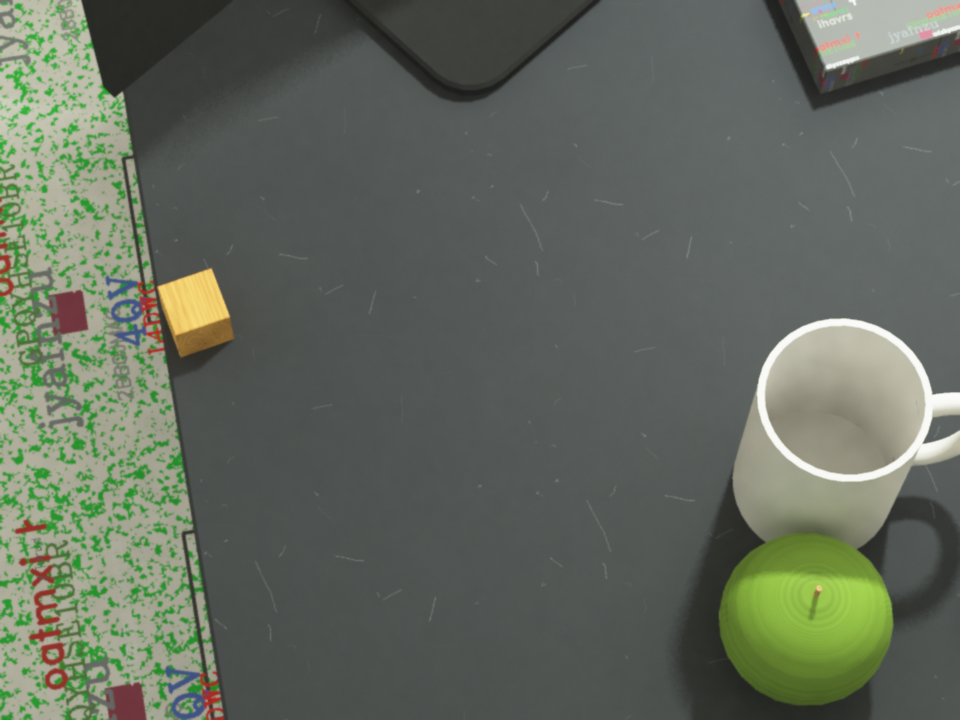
[INFO] depth order the point at 102,99 vs the block @ 196,312 - farther: point at 102,99
[INFO] camera-to-point at 122,65 distance (metres): 1.19
[INFO] dist the block @ 196,312 to the point at 122,65 (metres): 0.13
[INFO] the point at 765,545 distance to camera (metres): 1.19
[INFO] the point at 375,447 depth from viewpoint (metres): 1.26
[INFO] the point at 750,612 camera depth (metres): 1.16
[INFO] d(the point at 765,545, the point at 750,612) (metres): 0.04
